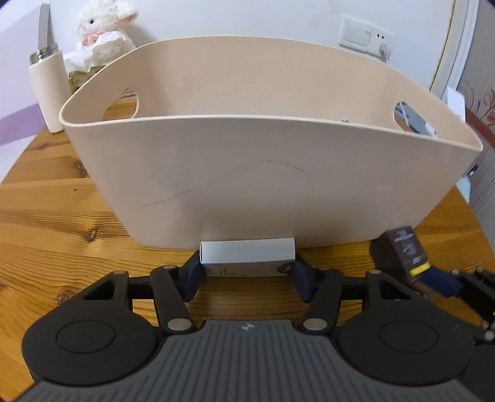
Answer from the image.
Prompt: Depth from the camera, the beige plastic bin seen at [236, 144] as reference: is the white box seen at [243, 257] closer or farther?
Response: farther

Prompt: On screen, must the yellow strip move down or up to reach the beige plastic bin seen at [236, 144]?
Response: up

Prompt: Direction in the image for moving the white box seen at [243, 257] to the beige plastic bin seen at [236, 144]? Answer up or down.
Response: up

